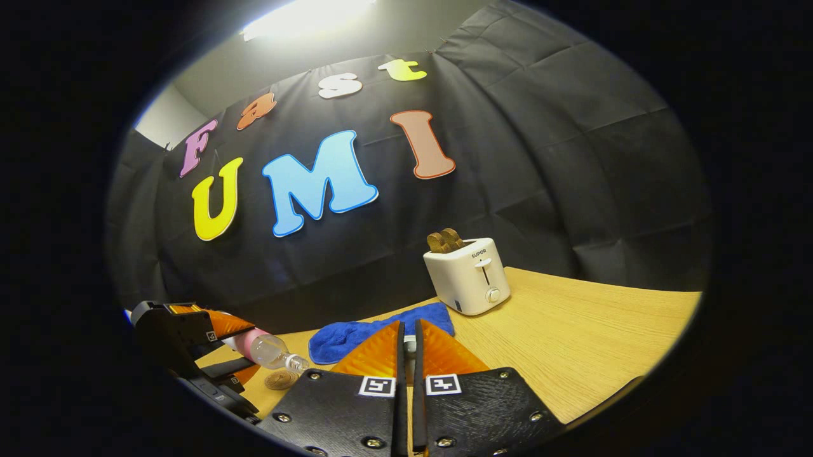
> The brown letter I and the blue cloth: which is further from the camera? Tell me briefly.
The brown letter I is further away.
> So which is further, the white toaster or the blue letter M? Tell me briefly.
The blue letter M sits farther back.
